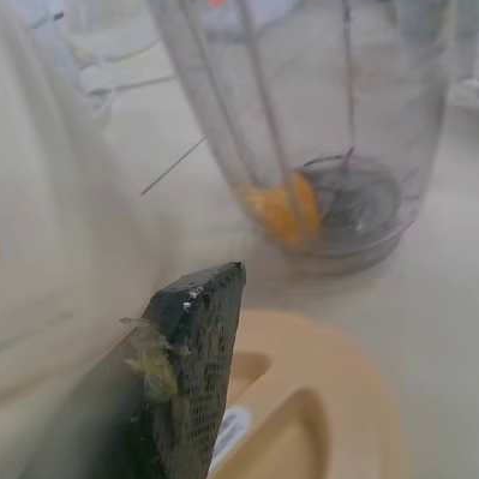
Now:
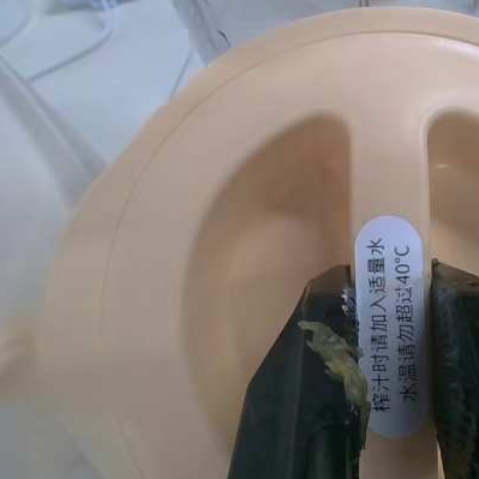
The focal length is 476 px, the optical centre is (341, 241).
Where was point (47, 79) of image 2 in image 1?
[145, 91]
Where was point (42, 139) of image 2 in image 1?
[40, 115]
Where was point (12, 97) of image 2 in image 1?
[31, 83]
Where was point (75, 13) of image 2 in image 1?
hidden
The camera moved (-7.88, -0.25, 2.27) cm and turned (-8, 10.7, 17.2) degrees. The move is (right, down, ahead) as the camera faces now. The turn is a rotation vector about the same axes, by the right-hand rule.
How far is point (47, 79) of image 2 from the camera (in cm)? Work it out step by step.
Same point in image 1: (145, 91)
Lens distortion: small
With the camera's turn undone = (145, 91) rotated by (8, -10.7, -17.2) degrees = (-36, 85)
Parallax in x = -36 − 47 = -83 px
Pixels from centre = -36 − 341 = -377 px
Depth = (focal length × move right − pixels from centre × move ahead) ÷ parallax = (476 × (-7.88) − (-377) × 2.27) ÷ (-83) = (-3750.88 − (-855.79)) ÷ (-83) = -2895.09 ÷ (-83) = 34.9 cm
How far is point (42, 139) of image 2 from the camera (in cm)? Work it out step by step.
Same point in image 1: (40, 115)
Lens distortion: small
With the camera's turn undone = (40, 115) rotated by (8, -10.7, -17.2) degrees = (-160, 146)
Parallax in x = -160 − 42 = -202 px
Pixels from centre = -160 − 341 = -501 px
Depth = (focal length × move right − pixels from centre × move ahead) ÷ parallax = (476 × (-7.88) − (-501) × 2.27) ÷ (-202) = (-3750.88 − (-1137.27)) ÷ (-202) = -2613.61 ÷ (-202) = 12.9 cm
